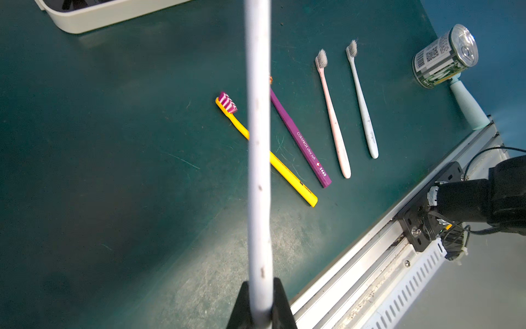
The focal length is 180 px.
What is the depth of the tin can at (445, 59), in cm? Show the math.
Real size ≈ 6.9 cm
Opposite edges: (433, 42), (456, 74)
Size in the image = √((456 - 433)² + (74 - 42)²) = 39 px
Distance from the camera = focal length · real size / size in the image = 180 · 6.9 / 39 = 31.8 cm
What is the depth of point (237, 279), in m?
0.208
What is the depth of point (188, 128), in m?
0.210
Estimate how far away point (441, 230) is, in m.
0.313
